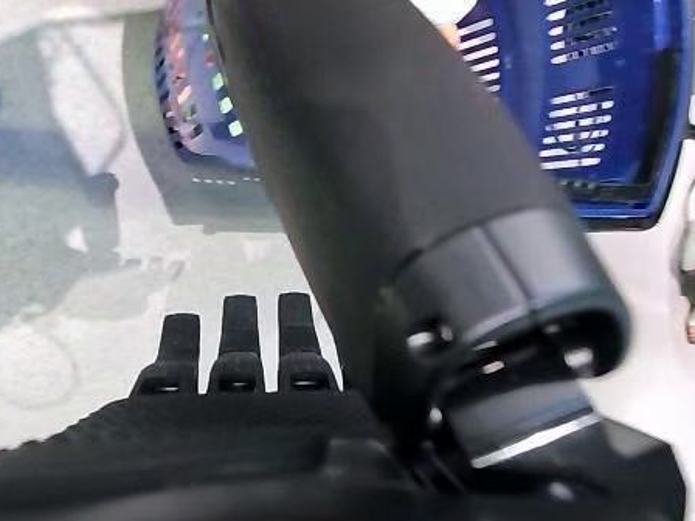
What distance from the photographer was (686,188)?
126.6cm

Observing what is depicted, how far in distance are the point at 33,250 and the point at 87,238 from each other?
0.172 feet

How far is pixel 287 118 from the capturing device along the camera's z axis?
0.07 meters

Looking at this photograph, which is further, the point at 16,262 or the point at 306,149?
the point at 16,262

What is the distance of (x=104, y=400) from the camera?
1.599 feet

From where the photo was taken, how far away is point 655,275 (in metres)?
1.22

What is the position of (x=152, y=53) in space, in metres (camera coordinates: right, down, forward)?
(-0.210, -0.226, 0.488)

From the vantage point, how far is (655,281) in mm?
1228

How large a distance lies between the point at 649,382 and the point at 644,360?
0.231 feet

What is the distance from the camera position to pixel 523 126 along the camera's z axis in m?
0.55

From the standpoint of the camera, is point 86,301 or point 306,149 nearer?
point 306,149

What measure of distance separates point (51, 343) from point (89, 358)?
41mm

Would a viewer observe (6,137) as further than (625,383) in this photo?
No

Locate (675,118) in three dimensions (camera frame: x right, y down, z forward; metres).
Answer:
(0.294, -0.129, 0.468)

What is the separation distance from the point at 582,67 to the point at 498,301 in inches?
21.89

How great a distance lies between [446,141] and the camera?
0.212ft

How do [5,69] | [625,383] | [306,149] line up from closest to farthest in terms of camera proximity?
[306,149] < [5,69] < [625,383]

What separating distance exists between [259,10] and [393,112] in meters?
0.03

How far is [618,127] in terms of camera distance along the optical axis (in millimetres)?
489

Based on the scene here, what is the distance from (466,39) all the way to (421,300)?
0.60 meters

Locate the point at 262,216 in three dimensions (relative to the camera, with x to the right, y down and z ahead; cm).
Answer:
(-10.6, -5.7, 58.4)

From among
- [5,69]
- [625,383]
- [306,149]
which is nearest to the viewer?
[306,149]

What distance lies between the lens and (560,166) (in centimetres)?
51.4
